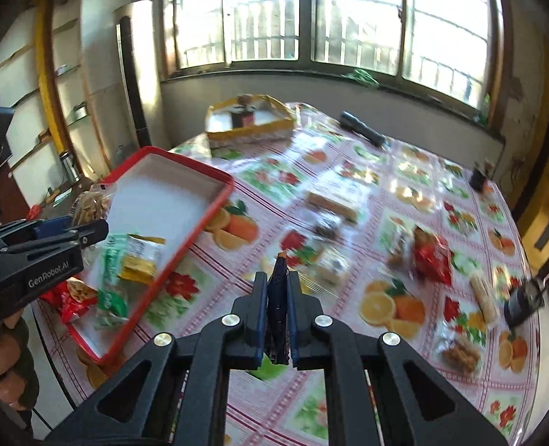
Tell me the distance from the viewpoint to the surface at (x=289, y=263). It's 0.268 m away.
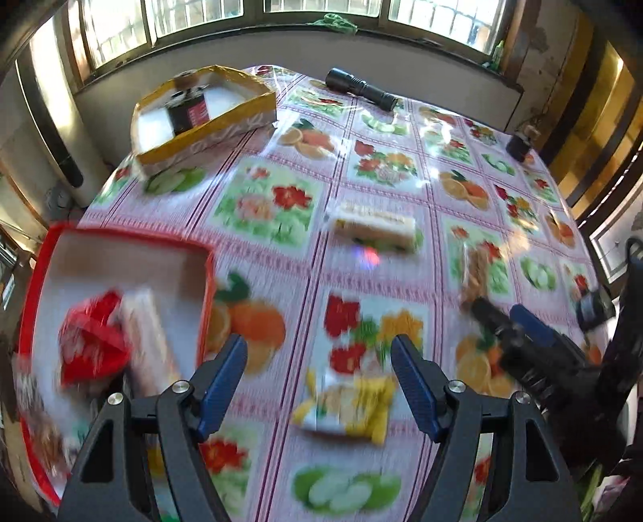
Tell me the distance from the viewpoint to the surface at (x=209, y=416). It's 0.067 m away.
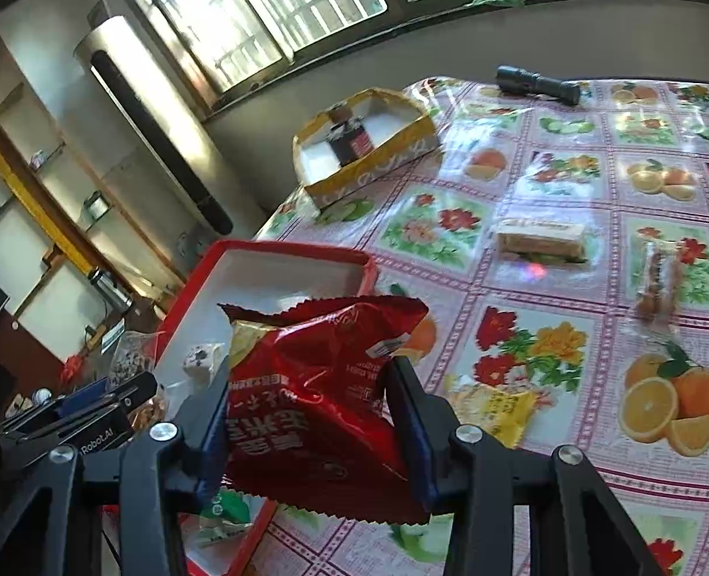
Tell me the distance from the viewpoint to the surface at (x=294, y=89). It's 1.483 m away.
